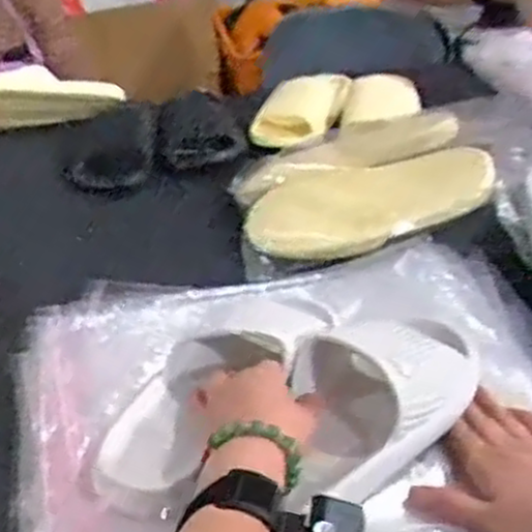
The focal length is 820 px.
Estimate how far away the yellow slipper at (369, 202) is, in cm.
86.3
